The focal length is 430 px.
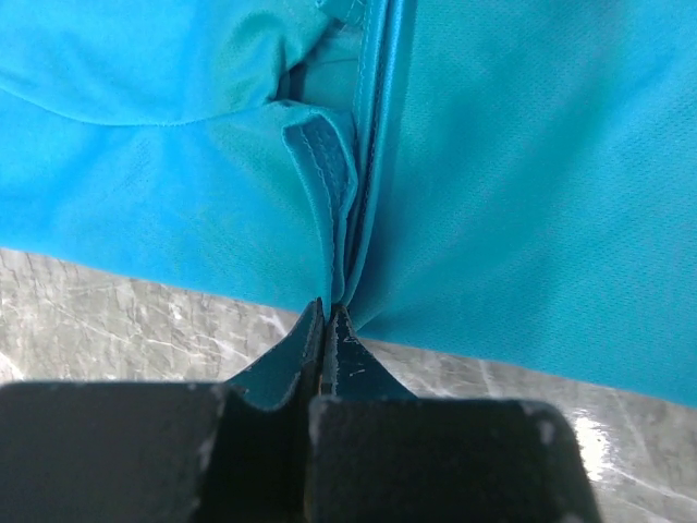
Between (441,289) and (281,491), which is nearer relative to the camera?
(281,491)

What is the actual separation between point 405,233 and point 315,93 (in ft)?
0.233

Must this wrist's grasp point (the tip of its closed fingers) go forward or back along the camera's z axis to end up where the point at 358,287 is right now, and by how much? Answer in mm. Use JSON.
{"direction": "forward", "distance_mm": 27}

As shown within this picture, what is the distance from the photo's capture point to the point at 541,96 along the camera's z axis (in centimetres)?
15.2

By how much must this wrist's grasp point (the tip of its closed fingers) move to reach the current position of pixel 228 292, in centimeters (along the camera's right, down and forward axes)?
(-4.9, -0.4, 4.9)

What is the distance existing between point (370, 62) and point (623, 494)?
19.7 cm

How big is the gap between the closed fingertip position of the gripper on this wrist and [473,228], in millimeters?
64

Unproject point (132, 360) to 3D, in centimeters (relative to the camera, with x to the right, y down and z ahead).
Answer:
(-11.0, 4.9, 21.7)

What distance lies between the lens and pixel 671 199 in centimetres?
14.7

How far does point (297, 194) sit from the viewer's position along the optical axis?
17.9 cm

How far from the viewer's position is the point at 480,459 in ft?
0.100

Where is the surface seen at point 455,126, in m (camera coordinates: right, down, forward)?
(0.041, -0.052, 0.160)

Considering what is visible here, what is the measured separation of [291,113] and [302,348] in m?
0.110

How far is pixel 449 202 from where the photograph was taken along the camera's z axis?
164 millimetres

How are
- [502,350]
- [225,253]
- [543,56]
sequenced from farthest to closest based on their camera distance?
[225,253], [502,350], [543,56]

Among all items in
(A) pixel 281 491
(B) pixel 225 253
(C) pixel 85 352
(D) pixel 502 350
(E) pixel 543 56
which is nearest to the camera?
(A) pixel 281 491

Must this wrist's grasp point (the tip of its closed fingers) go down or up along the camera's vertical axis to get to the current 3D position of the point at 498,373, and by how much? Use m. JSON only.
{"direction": "down", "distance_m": 0.028}

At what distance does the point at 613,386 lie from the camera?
0.537 ft

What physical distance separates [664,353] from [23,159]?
11.59 inches

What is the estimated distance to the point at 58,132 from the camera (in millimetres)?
202

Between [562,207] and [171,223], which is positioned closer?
[562,207]

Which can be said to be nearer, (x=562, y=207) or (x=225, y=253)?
(x=562, y=207)

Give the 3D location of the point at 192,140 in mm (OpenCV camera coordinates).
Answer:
(-69, -55, 188)

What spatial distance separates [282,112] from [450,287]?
0.322 ft

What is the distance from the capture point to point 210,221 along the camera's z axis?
193 millimetres

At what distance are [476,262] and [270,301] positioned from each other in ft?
0.299

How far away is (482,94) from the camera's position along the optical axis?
15.6cm
